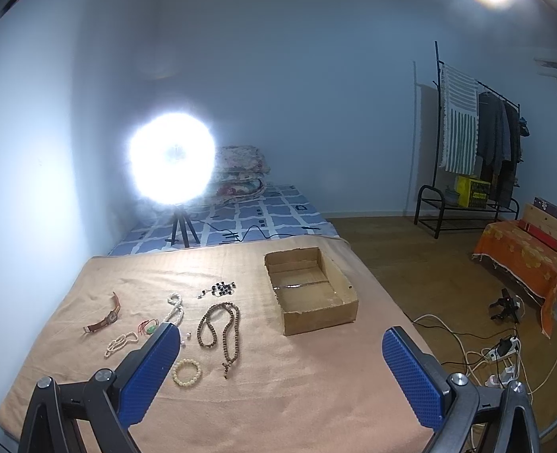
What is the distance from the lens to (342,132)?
1869 millimetres

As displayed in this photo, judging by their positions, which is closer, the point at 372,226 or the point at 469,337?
the point at 469,337

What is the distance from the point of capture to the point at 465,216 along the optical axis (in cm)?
215.1

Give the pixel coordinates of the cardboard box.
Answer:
(311, 291)

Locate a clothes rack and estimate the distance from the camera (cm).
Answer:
[476,144], 157.9 cm

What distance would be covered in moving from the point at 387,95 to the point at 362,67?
13.26 inches

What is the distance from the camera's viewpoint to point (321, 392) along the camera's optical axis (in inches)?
13.18

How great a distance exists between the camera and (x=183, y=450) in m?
0.23

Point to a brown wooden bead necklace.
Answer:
(228, 331)

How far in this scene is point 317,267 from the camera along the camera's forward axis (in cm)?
70.4

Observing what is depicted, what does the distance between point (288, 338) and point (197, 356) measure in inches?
7.40

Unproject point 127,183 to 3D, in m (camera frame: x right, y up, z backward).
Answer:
(-0.809, 0.255, -1.128)

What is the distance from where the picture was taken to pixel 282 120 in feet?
5.82

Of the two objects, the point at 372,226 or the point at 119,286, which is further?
the point at 372,226

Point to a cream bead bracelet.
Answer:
(187, 372)

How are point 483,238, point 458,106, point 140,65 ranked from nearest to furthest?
point 140,65
point 483,238
point 458,106

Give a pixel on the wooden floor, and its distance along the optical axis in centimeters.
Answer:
[416,263], 134.7 centimeters

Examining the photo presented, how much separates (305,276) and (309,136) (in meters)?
1.48

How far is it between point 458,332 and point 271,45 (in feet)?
7.14

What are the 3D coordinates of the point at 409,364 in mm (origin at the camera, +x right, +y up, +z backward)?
(52, -52, -74)

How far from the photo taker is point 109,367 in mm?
351

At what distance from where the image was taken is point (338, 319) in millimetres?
476
